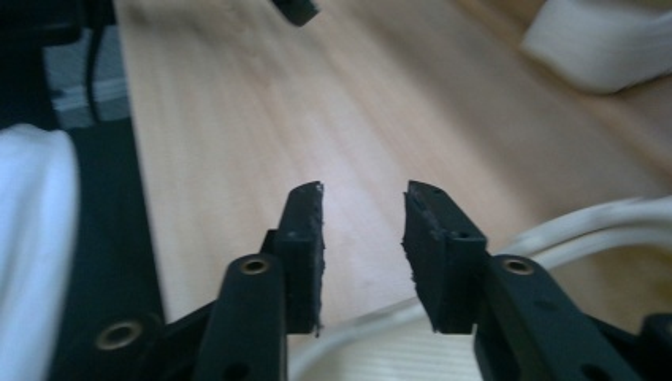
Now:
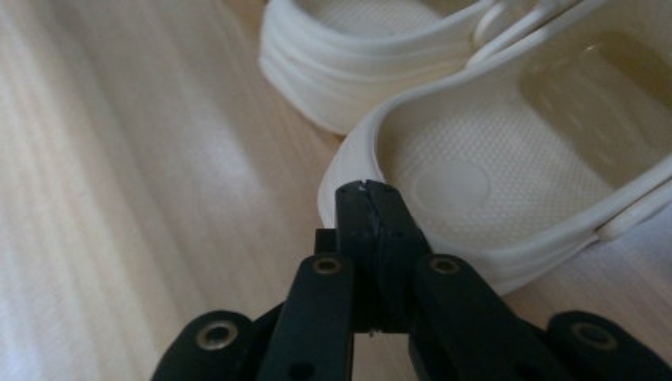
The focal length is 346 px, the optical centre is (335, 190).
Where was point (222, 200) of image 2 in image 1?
[513, 127]
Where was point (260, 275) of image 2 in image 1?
[551, 166]
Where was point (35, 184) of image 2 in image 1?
[409, 112]
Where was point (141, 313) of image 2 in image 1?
[491, 177]
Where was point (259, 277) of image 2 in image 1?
[550, 167]
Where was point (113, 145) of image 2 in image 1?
[440, 95]
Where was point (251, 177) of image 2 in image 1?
[525, 116]
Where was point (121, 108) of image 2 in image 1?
[435, 76]
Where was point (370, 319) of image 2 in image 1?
on the gripper
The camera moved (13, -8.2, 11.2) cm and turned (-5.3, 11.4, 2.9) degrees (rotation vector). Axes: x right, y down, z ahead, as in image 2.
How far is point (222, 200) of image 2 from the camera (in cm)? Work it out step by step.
In image 1: (513, 127)
Lens distortion: small
Without the rotation = (513, 127) rotated by (5.3, -11.4, -2.9) degrees = (432, 93)
Shift in x = 432 − 222 = 210 px
Pixels from centre = 432 − 335 = 97 px
Depth = (focal length × move right − pixels from centre × move ahead) / shift = (346 × 13 − 97 × 11.2) / 210 = (4498 − 1086.4) / 210 = 3411.6 / 210 = 16.2 cm
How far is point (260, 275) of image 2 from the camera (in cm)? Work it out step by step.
In image 1: (551, 166)
Lens distortion: small
Without the rotation = (551, 166) rotated by (5.3, -11.4, -2.9) degrees = (465, 129)
Shift in x = 465 − 260 = 205 px
Pixels from centre = 465 − 335 = 130 px
Depth = (focal length × move right − pixels from centre × move ahead) / shift = (346 × 13 − 130 × 11.2) / 205 = (4498 − 1456) / 205 = 3042 / 205 = 14.8 cm
